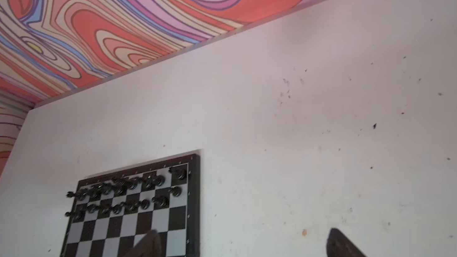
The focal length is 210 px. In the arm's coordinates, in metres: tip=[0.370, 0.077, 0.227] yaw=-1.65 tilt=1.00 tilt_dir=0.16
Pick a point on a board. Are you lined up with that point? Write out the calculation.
Board: pixel (107, 226)
Spot straight below the gripper: (296, 240)
Error right in the image ≈ -0.321 m
Error up in the image ≈ 0.025 m
Image right, in the arm's axes = (cos(yaw), sin(yaw)) = (cos(-1.65), sin(-1.65)) = (-0.079, -0.997)
Image up, in the arm's axes = (-sin(yaw), cos(yaw)) = (0.997, -0.079)
Move = error right * image right + error up * image up = -0.321 * (-0.079, -0.997) + 0.025 * (0.997, -0.079) = (0.050, 0.318) m
Goal = tip + move = (0.370, 0.077) + (0.050, 0.318) = (0.420, 0.395) m
Distance to move = sqrt(0.050^2 + 0.318^2) = 0.322 m
Lined up (within 0.02 m)? 0.322 >= 0.02, so no
